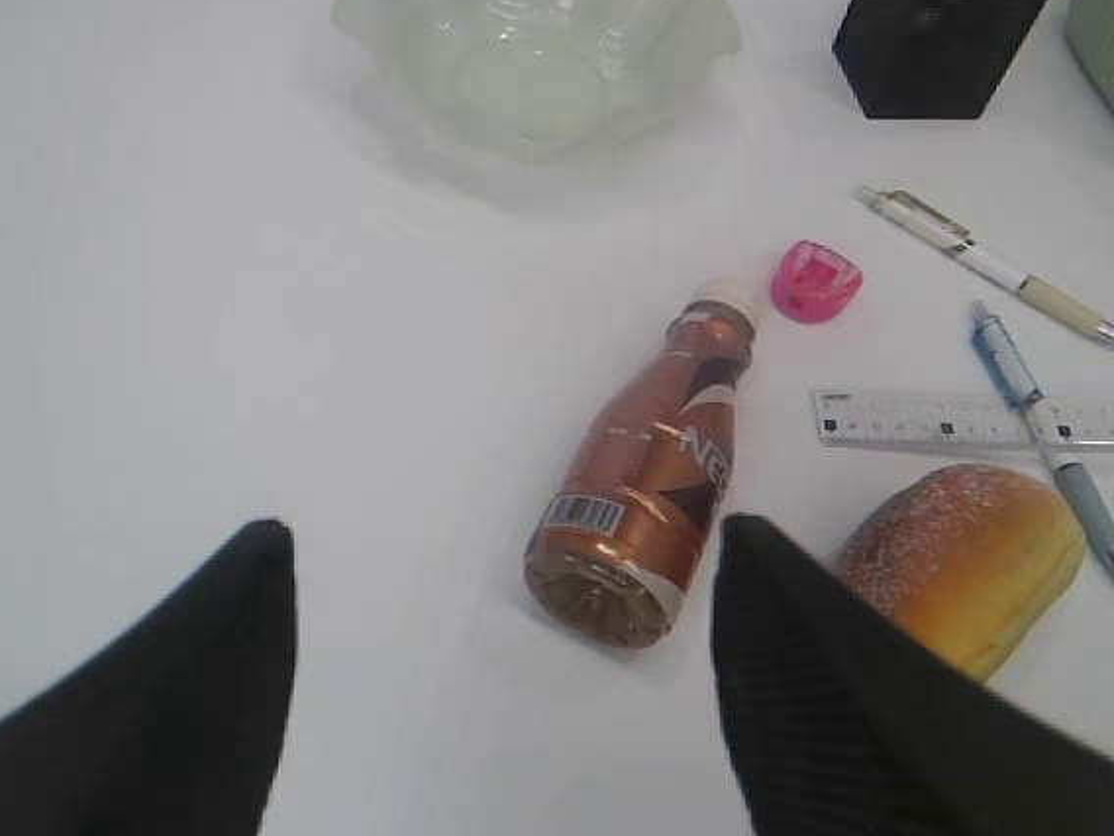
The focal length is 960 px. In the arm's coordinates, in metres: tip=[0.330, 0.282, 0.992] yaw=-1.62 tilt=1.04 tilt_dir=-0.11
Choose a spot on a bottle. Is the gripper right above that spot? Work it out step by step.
Bottle: pixel (614, 550)
Where the gripper would land: below the image
Gap right in the image ≈ 0.058 m
Gap up in the image ≈ 0.094 m
Image right, in the arm's axes = (cos(yaw), sin(yaw)) = (cos(-1.62), sin(-1.62)) = (-0.049, -0.999)
Image up, in the arm's axes = (-sin(yaw), cos(yaw)) = (0.999, -0.049)
Move = gap right · image right + gap up · image up = 0.058 · (-0.049, -0.999) + 0.094 · (0.999, -0.049) = (0.091, -0.063) m
Goal = tip + move = (0.330, 0.282) + (0.091, -0.063) = (0.421, 0.219) m
Distance to move = √(0.091² + (-0.063)²) = 0.111 m
Lined up (within 0.02 m)? 0.111 ≥ 0.02, so no
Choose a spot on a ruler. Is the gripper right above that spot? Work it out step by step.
Ruler: pixel (854, 418)
Where the gripper would land: below the image
Gap right in the image ≈ 0.185 m
Gap up in the image ≈ 0.189 m
Image right, in the arm's axes = (cos(yaw), sin(yaw)) = (cos(-1.62), sin(-1.62)) = (-0.049, -0.999)
Image up, in the arm's axes = (-sin(yaw), cos(yaw)) = (0.999, -0.049)
Move = gap right · image right + gap up · image up = 0.185 · (-0.049, -0.999) + 0.189 · (0.999, -0.049) = (0.180, -0.194) m
Goal = tip + move = (0.330, 0.282) + (0.180, -0.194) = (0.510, 0.088) m
Distance to move = √(0.180² + (-0.194)²) = 0.265 m
Lined up (within 0.02 m)? 0.265 ≥ 0.02, so no
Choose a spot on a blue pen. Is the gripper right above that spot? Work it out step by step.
Blue pen: pixel (993, 344)
Where the gripper would land: below the image
Gap right in the image ≈ 0.259 m
Gap up in the image ≈ 0.232 m
Image right, in the arm's axes = (cos(yaw), sin(yaw)) = (cos(-1.62), sin(-1.62)) = (-0.049, -0.999)
Image up, in the arm's axes = (-sin(yaw), cos(yaw)) = (0.999, -0.049)
Move = gap right · image right + gap up · image up = 0.259 · (-0.049, -0.999) + 0.232 · (0.999, -0.049) = (0.219, -0.270) m
Goal = tip + move = (0.330, 0.282) + (0.219, -0.270) = (0.549, 0.012) m
Distance to move = √(0.219² + (-0.270)²) = 0.348 m
Lined up (within 0.02 m)? 0.348 ≥ 0.02, so no
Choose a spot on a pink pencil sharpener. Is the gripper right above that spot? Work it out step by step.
Pink pencil sharpener: pixel (814, 285)
Where the gripper would land: below the image
Gap right in the image ≈ 0.177 m
Gap up in the image ≈ 0.257 m
Image right, in the arm's axes = (cos(yaw), sin(yaw)) = (cos(-1.62), sin(-1.62)) = (-0.049, -0.999)
Image up, in the arm's axes = (-sin(yaw), cos(yaw)) = (0.999, -0.049)
Move = gap right · image right + gap up · image up = 0.177 · (-0.049, -0.999) + 0.257 · (0.999, -0.049) = (0.248, -0.189) m
Goal = tip + move = (0.330, 0.282) + (0.248, -0.189) = (0.578, 0.093) m
Distance to move = √(0.248² + (-0.189)²) = 0.312 m
Lined up (within 0.02 m)? 0.312 ≥ 0.02, so no
